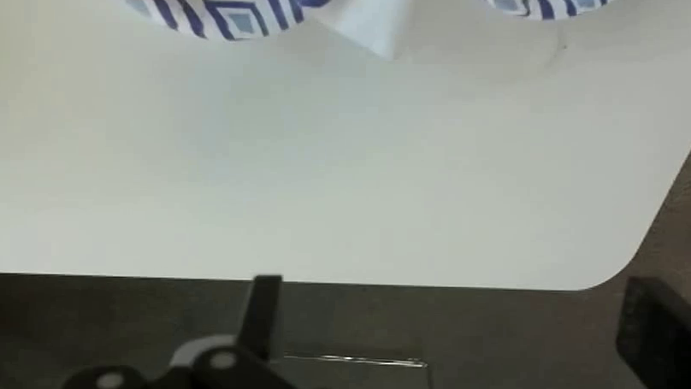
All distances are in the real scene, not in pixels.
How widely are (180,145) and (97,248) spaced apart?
0.303 feet

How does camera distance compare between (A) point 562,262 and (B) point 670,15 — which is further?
(A) point 562,262

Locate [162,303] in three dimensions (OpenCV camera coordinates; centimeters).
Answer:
(-37.5, 22.4, 125.9)

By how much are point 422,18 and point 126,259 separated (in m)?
0.247

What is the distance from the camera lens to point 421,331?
1.395 metres

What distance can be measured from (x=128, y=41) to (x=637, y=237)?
0.418 m

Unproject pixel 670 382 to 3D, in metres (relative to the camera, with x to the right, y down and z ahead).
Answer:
(0.070, 0.041, 0.135)

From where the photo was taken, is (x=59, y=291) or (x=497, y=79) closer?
(x=497, y=79)

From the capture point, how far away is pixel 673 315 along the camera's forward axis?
0.136 metres

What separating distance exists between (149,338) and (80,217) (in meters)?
0.974

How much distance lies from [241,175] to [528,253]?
0.787 ft

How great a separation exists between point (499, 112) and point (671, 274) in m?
1.249

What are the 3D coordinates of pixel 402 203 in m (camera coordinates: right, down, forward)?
(0.040, 0.007, 0.450)

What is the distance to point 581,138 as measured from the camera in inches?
18.17

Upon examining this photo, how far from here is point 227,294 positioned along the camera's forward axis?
127.1 centimetres

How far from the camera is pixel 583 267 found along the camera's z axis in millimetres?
525

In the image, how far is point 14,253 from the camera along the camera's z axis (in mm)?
398

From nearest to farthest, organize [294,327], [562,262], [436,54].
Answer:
1. [436,54]
2. [562,262]
3. [294,327]

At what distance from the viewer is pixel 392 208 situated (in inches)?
17.70

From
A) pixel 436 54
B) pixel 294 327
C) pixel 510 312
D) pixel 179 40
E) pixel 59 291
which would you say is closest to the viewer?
pixel 179 40

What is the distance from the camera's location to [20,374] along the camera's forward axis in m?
1.271

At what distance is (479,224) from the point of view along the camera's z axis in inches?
18.70

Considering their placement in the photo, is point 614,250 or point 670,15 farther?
point 614,250
